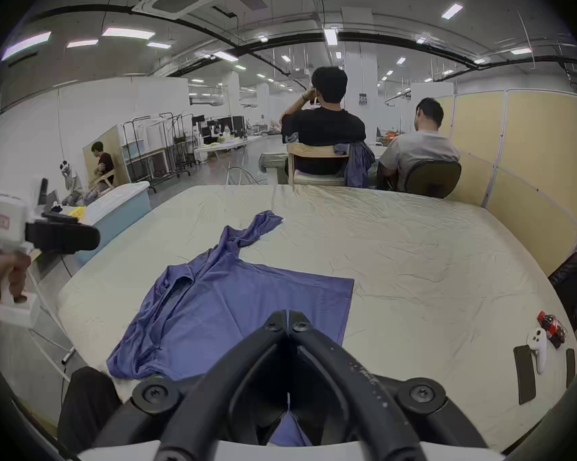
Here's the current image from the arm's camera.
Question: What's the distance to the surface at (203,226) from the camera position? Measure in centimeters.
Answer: 74.9 cm

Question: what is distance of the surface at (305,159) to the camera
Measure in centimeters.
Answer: 133.8 cm

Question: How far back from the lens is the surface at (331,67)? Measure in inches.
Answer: 33.2 in

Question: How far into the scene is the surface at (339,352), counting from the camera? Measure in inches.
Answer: 2.6 in

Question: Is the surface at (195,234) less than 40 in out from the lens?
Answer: yep

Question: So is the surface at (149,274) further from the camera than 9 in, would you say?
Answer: yep

